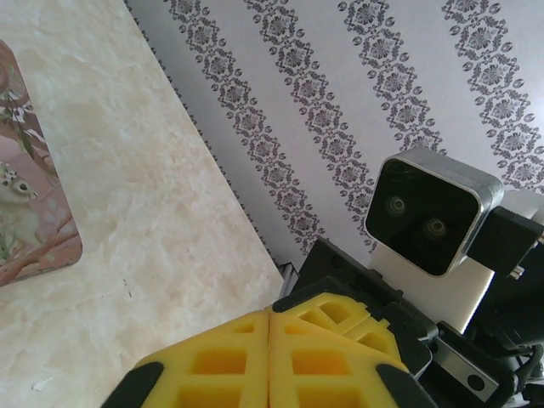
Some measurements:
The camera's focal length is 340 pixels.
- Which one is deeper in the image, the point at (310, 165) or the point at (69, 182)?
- the point at (310, 165)
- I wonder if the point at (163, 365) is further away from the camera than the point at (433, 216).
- no
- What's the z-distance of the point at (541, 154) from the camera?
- about 55.3 centimeters
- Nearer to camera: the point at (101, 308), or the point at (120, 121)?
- the point at (101, 308)
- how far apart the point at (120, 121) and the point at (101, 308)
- about 25.0 centimeters
